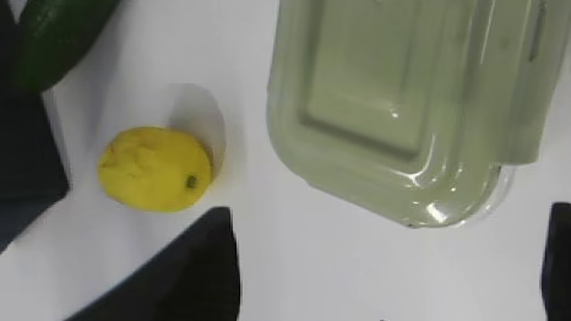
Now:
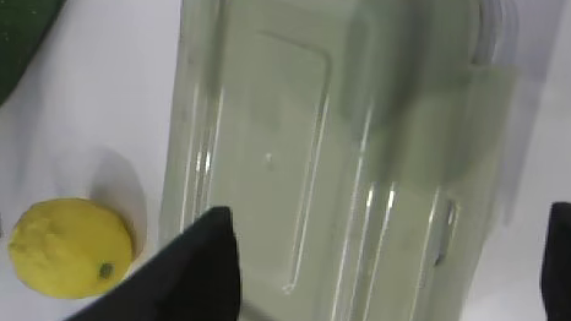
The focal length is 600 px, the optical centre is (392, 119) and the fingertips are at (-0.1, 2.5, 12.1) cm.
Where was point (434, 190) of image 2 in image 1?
out of view
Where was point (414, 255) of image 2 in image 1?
[512, 48]
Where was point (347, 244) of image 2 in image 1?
[453, 47]
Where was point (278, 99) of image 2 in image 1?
out of view
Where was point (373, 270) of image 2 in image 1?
[478, 63]
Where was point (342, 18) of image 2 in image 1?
out of view
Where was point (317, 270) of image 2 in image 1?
[425, 81]
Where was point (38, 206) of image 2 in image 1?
[125, 133]
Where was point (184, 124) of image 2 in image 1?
out of view
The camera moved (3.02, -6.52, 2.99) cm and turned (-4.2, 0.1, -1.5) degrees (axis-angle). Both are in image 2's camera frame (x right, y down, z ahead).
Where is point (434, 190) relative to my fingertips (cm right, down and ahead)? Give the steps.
In image 1: out of view, so can't triangulate
Estimated depth ≈ 14.0 cm
Right of the camera = (x − centre x) × depth / focal length = (434 − 392) × 14.0 / 600 = 1.0 cm
Down from the camera = (y − centre y) × depth / focal length = (190 − 119) × 14.0 / 600 = 1.7 cm
Offset = (right, down, depth) − fingertips = (1.0, 1.7, 14.0) − (-0.1, 2.5, 12.1) = (1.1, -0.8, 1.9) cm
Between the fingers? no
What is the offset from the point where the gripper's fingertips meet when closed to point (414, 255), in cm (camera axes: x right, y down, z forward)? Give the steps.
In image 1: (512, 48)
Lens distortion: small
Corrected for the turn = (512, 48) rotated by (4.2, -0.1, 1.5) degrees = (515, 6)
Disparity in y = 6 − 255 = -249 px
Pixels from centre = 6 − 119 = -113 px
Depth = (focal length × move down − pixels from centre × move ahead) / disparity = (600 × (-6.52) − (-113) × 2.99) / (-249) = (-3912 − (-337.87)) / (-249) = -3574.13 / (-249) = 14.4 cm
Right of the camera = (x − centre x) × depth / focal length = (414 − 392) × 14.4 / 600 = 0.5 cm
Down from the camera = (y − centre y) × depth / focal length = (255 − 119) × 14.4 / 600 = 3.3 cm
Offset = (right, down, depth) − fingertips = (0.5, 3.3, 14.4) − (-0.1, 2.5, 12.1) = (0.6, 0.8, 2.3) cm
Between the fingers? no
